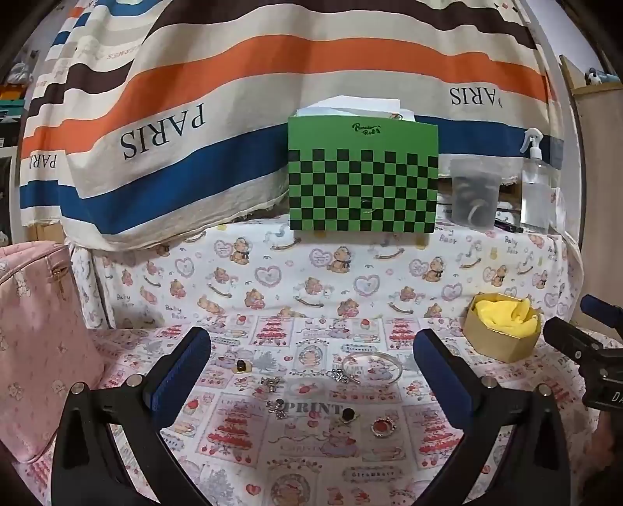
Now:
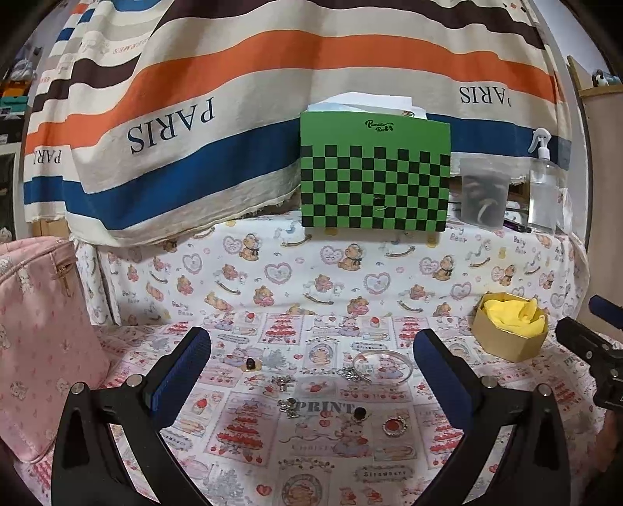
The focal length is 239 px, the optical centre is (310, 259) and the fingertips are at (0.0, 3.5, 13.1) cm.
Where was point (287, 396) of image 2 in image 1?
[276, 397]
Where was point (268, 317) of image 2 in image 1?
[259, 319]
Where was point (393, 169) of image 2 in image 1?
[380, 172]
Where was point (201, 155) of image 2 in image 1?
[192, 160]
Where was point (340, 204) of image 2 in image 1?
[328, 208]
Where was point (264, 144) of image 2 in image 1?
[253, 149]
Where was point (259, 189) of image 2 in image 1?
[249, 194]
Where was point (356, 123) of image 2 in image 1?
[344, 127]
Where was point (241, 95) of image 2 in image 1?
[232, 101]
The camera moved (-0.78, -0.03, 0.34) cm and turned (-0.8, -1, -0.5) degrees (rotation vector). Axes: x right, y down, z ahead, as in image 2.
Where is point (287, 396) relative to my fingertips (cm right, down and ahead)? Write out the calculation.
In image 1: (276, 397)
Lens distortion: too large to triangulate
Depth by eye ≈ 19.8 cm
Right of the camera ≈ -2.1 cm
Down from the camera ≈ 12.9 cm
Offset = (right, down, depth) - fingertips = (-2.1, 12.9, 19.8) - (0.0, 3.5, 13.1) = (-2.1, 9.4, 6.7) cm
If I closed now, would that point be between the fingertips? no
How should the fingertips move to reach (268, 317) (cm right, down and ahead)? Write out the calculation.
In image 1: (259, 319)
Lens distortion: small
With the camera's turn undone = (259, 319) rotated by (0.8, 1, 0.5) degrees = (263, 315)
Disparity in x = 263 - 268 = -5 px, too small to triangulate
Depth by eye ≈ 33.1 cm
Right of the camera ≈ -5.9 cm
Down from the camera ≈ 8.2 cm
Offset = (right, down, depth) - fingertips = (-5.9, 8.2, 33.1) - (0.0, 3.5, 13.1) = (-5.9, 4.7, 20.0) cm
If I closed now, would that point be between the fingertips? no
